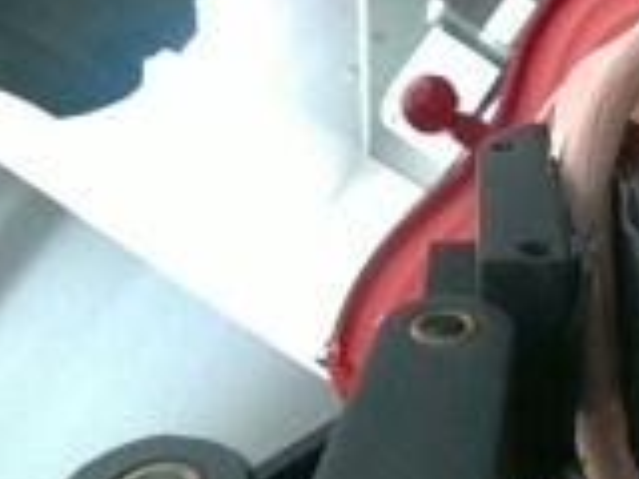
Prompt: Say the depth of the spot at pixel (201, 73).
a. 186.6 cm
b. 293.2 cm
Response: a

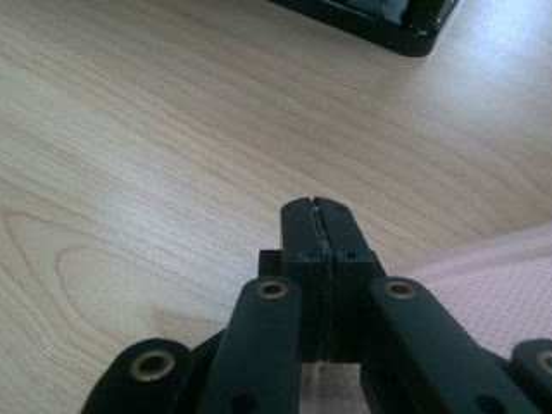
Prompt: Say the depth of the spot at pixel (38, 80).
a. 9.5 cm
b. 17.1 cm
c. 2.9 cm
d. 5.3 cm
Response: b

